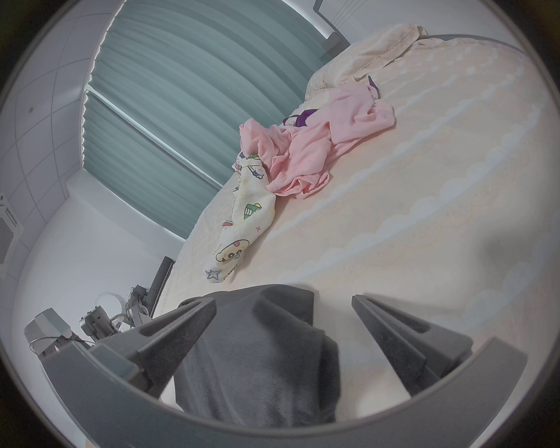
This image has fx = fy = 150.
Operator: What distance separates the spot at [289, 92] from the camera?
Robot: 103.5 cm
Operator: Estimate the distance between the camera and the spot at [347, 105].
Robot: 18.8 cm
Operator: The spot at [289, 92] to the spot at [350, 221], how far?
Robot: 143.5 cm
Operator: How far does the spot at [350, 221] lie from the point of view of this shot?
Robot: 13.6 cm
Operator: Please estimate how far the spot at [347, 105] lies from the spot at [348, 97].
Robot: 4.3 cm
